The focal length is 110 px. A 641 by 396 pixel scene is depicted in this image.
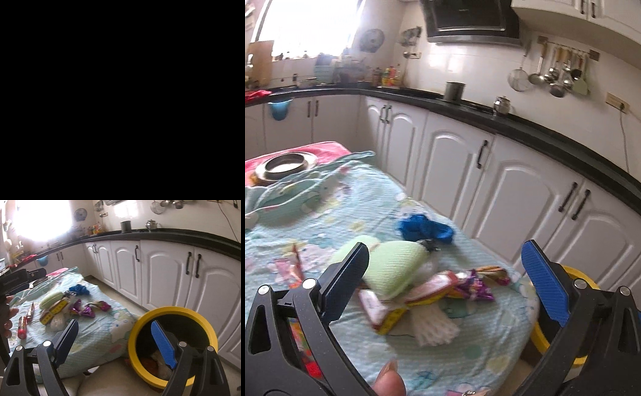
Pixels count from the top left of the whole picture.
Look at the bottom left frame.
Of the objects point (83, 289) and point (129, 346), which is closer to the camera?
point (129, 346)

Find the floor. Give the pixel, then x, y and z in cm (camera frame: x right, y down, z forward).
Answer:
(115, 386), at (-0.7, 20.3, 18.9)

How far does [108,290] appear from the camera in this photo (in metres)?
1.467

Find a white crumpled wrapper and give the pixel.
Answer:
(58, 322)

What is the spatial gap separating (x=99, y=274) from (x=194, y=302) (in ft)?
4.330

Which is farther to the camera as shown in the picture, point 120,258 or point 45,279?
point 120,258

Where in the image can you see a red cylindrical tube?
(22, 327)

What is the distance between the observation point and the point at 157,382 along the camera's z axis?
0.548 ft

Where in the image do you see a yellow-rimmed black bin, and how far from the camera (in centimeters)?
[133,336], 28.3 centimeters

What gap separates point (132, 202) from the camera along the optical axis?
103.6 centimetres

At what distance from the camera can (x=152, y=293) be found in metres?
0.823

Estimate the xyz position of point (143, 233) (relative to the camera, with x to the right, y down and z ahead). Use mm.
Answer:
(154, -417, 606)

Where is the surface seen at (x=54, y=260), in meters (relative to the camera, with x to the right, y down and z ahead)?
(-0.992, -0.567, 1.358)

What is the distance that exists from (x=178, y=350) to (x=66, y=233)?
2346 millimetres

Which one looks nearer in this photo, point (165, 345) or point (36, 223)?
point (165, 345)

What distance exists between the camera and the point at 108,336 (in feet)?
0.793

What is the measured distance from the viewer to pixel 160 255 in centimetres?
60.9

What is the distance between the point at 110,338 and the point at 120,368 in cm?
9.7

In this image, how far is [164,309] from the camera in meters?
0.356

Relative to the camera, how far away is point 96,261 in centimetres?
142.2

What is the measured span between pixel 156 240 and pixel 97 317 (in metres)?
0.567
